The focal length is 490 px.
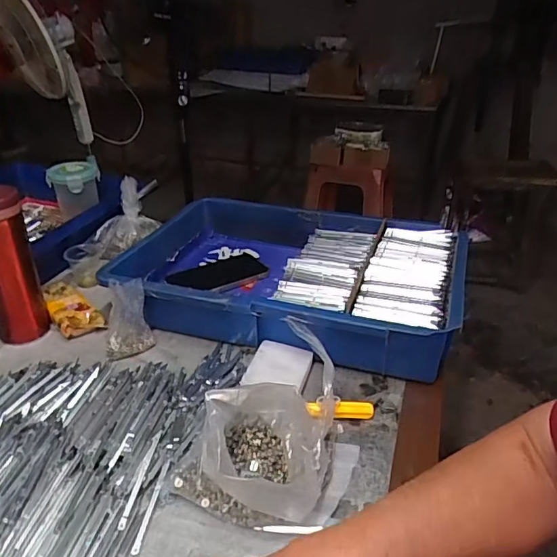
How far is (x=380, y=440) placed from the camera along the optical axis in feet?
1.521

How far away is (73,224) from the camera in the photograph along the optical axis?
2.449 ft

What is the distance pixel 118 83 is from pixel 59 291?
166.7cm

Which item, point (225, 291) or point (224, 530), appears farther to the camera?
point (225, 291)

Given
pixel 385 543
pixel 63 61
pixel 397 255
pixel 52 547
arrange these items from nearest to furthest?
pixel 385 543
pixel 52 547
pixel 397 255
pixel 63 61

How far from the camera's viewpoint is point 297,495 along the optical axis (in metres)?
0.368

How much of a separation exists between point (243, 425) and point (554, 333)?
1.474 meters

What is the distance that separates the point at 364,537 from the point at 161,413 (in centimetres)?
24.2

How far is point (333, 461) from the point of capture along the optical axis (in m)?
0.438

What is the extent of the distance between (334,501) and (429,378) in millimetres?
178

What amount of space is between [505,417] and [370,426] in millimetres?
954

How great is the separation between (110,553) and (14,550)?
0.066m

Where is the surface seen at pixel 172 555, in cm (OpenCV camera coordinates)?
(-8.0, 20.9, 37.0)

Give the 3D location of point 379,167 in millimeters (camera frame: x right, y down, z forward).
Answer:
(338, -372, 1640)

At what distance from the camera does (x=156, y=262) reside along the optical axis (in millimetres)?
695

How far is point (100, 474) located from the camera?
0.412 m

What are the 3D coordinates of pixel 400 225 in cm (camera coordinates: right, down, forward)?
(17.3, -7.4, 69.6)

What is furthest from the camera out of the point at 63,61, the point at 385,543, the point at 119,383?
the point at 63,61

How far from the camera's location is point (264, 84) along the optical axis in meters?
1.733

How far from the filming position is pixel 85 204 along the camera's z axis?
833mm

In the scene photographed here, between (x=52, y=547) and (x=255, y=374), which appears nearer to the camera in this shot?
(x=52, y=547)

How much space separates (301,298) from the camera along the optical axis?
59.7 centimetres

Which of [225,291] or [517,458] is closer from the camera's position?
[517,458]
